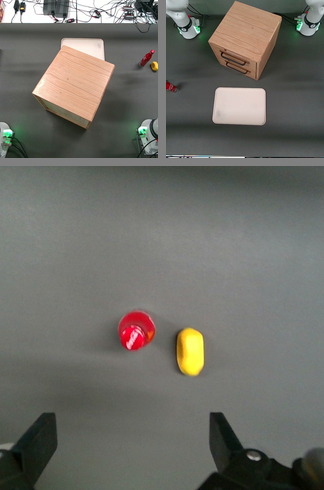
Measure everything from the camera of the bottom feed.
Q: What is the depth gap between the gripper fingertips and the red cap located at column 137, row 330, along the approach direction only?
A: About 14.2 centimeters
Q: Up or down relative to the camera picture to get the arm pointing at the red cap located at column 137, row 330?
A: Up
